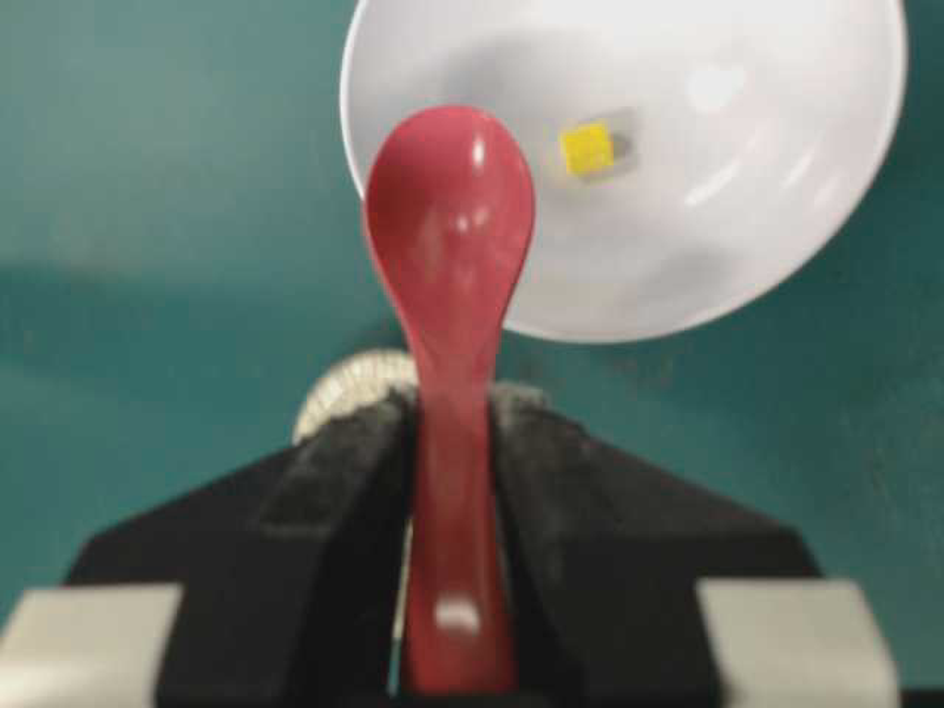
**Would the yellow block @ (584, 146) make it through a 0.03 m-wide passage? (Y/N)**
Y.

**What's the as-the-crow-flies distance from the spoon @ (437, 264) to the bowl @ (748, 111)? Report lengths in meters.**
0.171 m.

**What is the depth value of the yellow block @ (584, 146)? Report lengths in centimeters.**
30.8 cm.

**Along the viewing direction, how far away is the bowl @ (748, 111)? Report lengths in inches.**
11.8 in.

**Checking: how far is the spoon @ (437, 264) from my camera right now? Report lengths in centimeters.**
17.1 cm.

